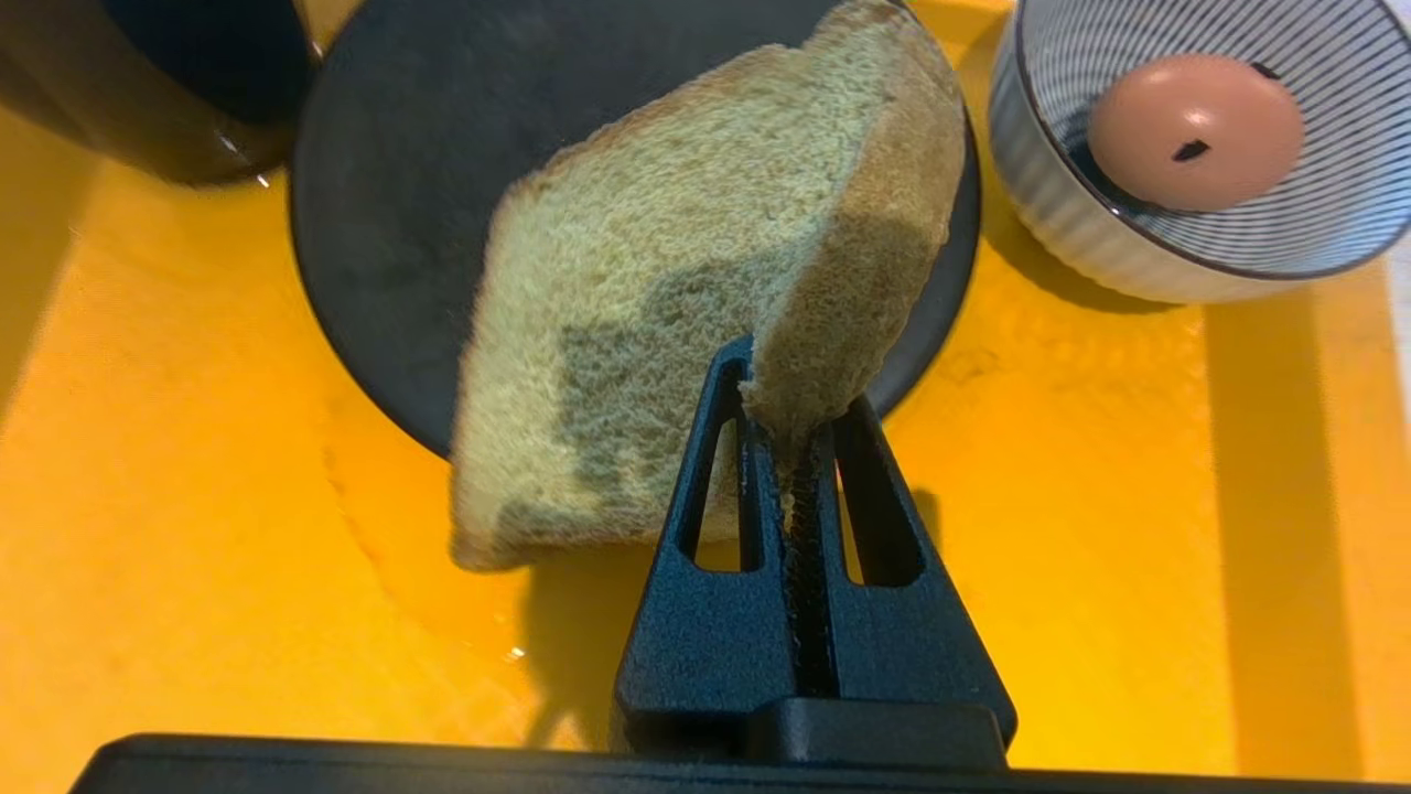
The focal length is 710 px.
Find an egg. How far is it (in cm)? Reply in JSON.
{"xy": [1196, 133], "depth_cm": 19.8}
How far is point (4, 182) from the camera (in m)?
0.19
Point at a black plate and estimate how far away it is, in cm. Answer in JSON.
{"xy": [387, 220], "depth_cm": 19.8}
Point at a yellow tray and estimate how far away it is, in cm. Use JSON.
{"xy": [165, 495], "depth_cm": 19.0}
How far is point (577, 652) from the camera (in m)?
0.19
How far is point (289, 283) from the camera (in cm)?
20.7
